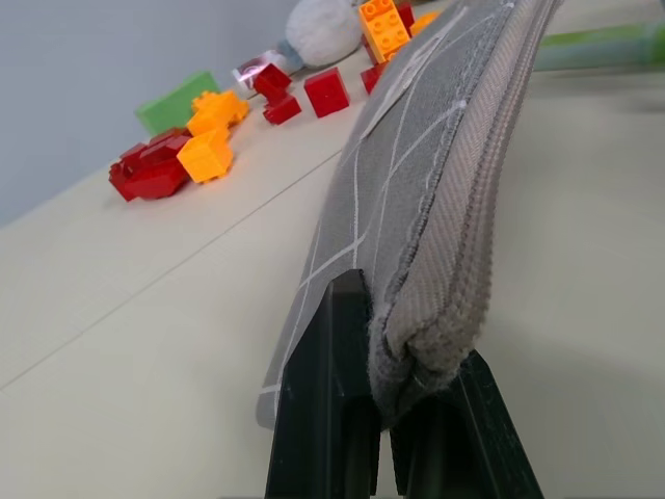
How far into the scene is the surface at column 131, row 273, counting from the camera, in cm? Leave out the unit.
28.8
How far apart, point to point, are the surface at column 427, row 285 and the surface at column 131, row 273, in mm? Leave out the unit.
275
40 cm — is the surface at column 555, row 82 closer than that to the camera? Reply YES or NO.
YES
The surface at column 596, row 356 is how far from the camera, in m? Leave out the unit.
0.114
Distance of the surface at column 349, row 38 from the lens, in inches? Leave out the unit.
17.9
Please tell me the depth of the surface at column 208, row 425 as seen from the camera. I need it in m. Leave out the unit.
0.156
